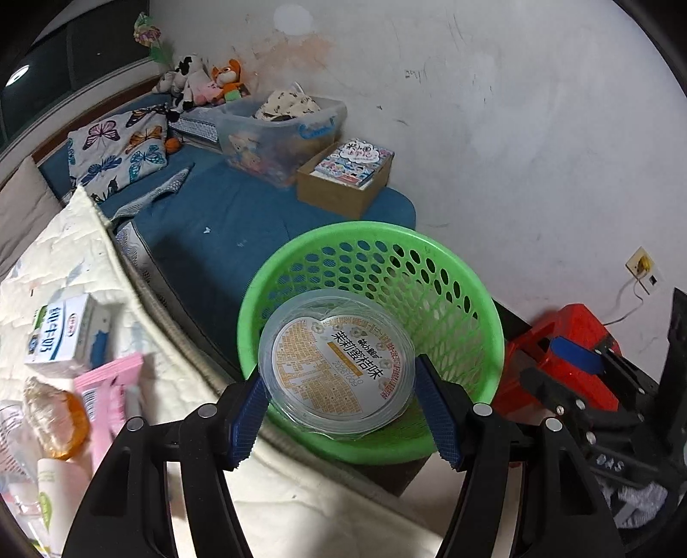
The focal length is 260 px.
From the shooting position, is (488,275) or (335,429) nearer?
(335,429)

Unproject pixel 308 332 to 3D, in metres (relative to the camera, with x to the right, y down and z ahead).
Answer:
(-0.015, 0.018, 0.115)

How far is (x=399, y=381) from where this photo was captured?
107 millimetres

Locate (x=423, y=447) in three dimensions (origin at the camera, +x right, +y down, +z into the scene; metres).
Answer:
(0.064, 0.125, 0.180)

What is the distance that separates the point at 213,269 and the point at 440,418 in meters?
0.65

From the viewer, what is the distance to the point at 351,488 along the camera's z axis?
0.14 metres

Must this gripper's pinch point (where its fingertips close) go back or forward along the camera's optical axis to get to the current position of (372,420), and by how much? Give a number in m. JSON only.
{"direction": "back", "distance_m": 0.034}

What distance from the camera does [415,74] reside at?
1.776 feet

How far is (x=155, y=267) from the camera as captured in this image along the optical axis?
1.958ft

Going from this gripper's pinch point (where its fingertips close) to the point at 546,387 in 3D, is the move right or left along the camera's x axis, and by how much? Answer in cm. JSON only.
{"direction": "right", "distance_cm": 12.4}

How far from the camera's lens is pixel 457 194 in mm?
739

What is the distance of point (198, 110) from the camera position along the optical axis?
901 millimetres

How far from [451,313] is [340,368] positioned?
0.847 ft

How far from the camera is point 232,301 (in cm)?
56.4

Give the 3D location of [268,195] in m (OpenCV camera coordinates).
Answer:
(-0.234, -0.301, 0.770)

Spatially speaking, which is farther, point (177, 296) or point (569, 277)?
point (569, 277)

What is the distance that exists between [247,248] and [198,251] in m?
0.15

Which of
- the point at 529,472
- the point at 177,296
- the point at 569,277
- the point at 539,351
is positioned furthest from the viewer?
the point at 539,351

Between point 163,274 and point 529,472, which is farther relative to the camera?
point 163,274

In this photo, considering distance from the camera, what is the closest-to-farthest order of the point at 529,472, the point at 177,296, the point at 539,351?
1. the point at 529,472
2. the point at 177,296
3. the point at 539,351

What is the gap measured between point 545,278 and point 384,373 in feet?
2.91

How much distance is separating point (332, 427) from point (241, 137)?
904 millimetres

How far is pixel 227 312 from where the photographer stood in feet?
1.80

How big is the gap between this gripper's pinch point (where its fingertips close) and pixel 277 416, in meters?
0.10

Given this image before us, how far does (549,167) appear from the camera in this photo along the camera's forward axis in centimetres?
48.7

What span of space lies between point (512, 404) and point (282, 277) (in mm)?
691

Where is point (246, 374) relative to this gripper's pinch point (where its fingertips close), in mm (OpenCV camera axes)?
(-80, 34, 73)
